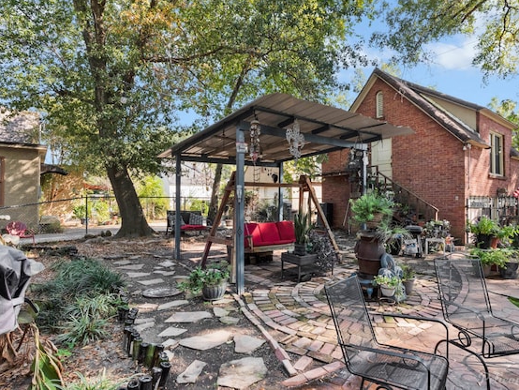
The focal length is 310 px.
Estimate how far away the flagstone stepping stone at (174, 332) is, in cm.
362.2
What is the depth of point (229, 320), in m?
3.997
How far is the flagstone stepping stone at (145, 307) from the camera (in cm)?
445.7
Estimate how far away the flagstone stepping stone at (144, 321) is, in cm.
398.2
